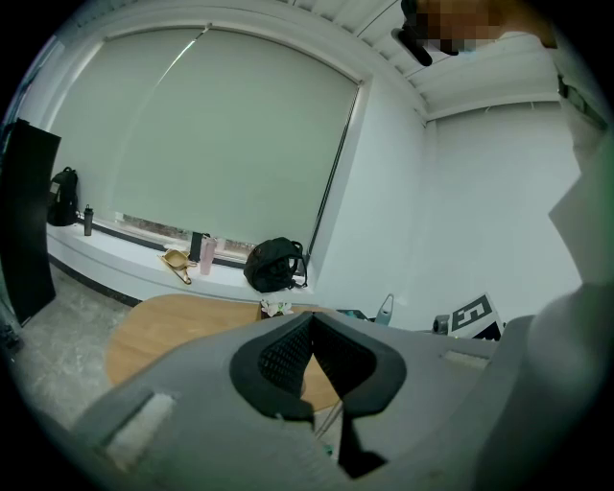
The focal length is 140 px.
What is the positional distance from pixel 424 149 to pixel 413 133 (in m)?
0.282

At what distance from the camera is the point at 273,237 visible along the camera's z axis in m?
1.101

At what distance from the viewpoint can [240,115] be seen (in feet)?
2.581

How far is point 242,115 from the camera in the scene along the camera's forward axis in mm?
792

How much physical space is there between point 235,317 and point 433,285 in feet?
5.395

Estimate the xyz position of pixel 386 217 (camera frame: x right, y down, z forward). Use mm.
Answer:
(701, -241, 1216)

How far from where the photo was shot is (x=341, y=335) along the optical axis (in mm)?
70

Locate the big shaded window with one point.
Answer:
(222, 144)

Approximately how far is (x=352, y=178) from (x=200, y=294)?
131.2cm

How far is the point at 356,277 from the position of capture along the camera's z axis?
47.89 inches

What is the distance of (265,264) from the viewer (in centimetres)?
82.4

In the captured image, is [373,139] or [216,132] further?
[373,139]

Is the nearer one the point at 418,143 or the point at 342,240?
the point at 342,240

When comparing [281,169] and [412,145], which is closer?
[281,169]

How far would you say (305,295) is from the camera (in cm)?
105.6

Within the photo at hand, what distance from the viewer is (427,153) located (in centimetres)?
129.8

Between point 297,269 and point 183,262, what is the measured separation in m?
0.895

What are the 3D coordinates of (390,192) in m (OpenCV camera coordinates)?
(0.751, -0.473, 1.185)
